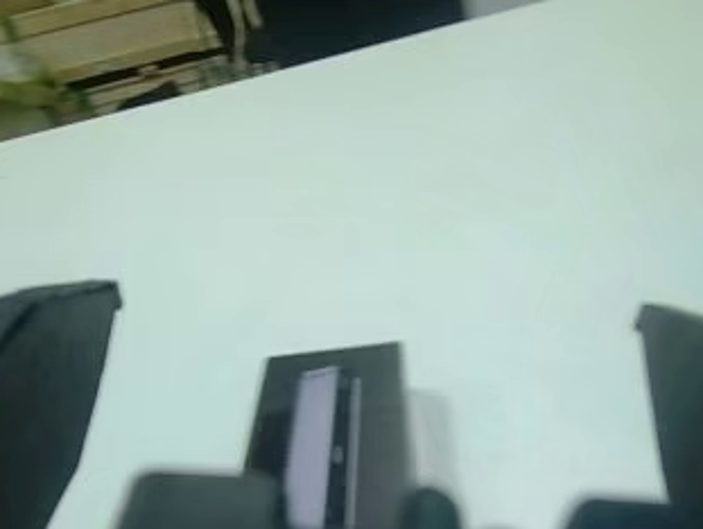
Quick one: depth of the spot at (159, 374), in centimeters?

Roughly 31 centimeters from the viewpoint.

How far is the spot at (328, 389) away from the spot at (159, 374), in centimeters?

They're about 11 centimeters apart.

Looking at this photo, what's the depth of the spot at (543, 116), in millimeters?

Its depth is about 465 millimeters.

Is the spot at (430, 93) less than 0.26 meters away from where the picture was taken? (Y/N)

N.

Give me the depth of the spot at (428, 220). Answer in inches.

I'd say 15 inches.

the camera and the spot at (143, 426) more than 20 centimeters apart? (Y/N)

Y.

